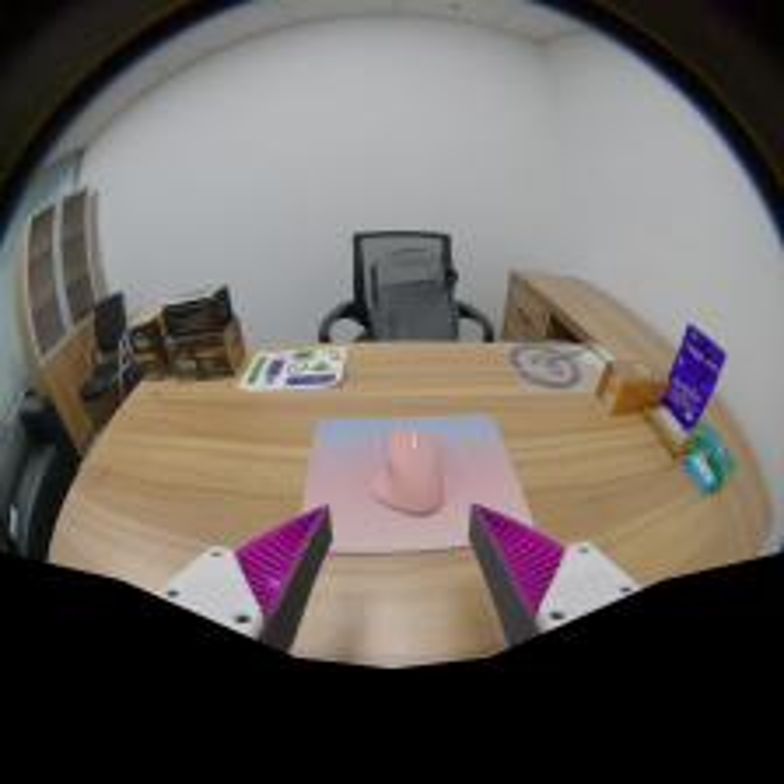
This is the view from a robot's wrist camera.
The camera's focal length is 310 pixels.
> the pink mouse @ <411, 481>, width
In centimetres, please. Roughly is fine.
6 cm
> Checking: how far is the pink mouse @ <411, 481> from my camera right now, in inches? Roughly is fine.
13 in
